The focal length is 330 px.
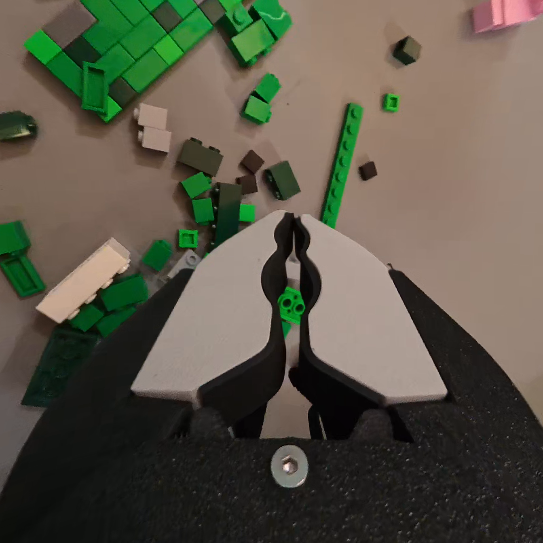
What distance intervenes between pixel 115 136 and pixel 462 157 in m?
0.188

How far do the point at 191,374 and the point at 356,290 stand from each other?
46 millimetres

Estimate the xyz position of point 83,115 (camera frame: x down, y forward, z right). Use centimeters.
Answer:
(-5.9, 12.3, -7.0)

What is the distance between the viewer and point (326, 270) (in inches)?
3.70

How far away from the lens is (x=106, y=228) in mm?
137

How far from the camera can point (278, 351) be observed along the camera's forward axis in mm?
77

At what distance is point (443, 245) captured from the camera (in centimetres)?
19.9

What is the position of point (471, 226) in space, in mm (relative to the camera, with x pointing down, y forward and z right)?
(-30, 203, 131)

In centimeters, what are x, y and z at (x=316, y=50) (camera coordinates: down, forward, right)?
(-10.3, 14.2, 2.1)

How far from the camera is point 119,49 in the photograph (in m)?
0.115

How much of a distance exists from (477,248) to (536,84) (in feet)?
0.365

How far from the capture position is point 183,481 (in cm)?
5.2

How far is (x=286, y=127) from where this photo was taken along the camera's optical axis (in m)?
0.148

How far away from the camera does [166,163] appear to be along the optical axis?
13.6cm

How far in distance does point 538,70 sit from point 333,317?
0.766 ft

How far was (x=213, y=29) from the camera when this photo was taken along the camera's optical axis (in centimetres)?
12.7
